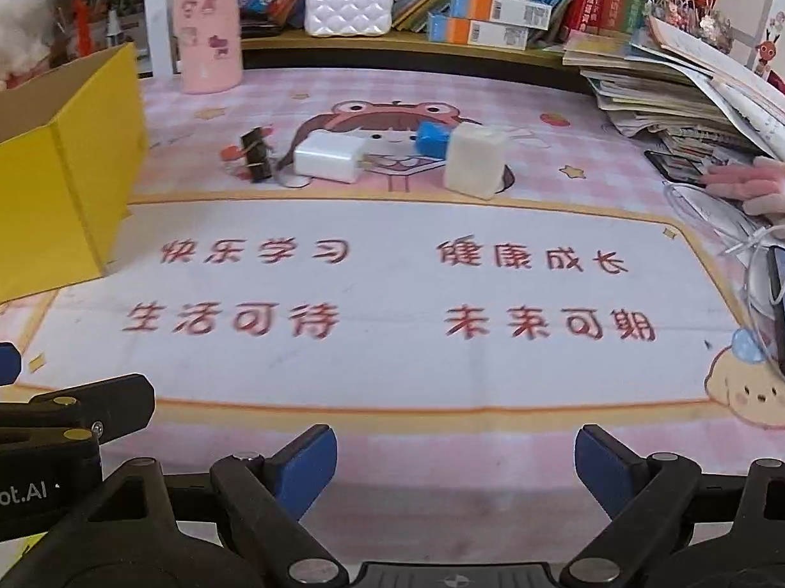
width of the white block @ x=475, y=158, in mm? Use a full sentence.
To fit around the white block @ x=475, y=158, the fingers should spread 45 mm.
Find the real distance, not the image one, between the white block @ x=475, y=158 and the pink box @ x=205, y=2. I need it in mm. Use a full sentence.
Measured point to point, the white block @ x=475, y=158 and the pink box @ x=205, y=2 are 409 mm apart.
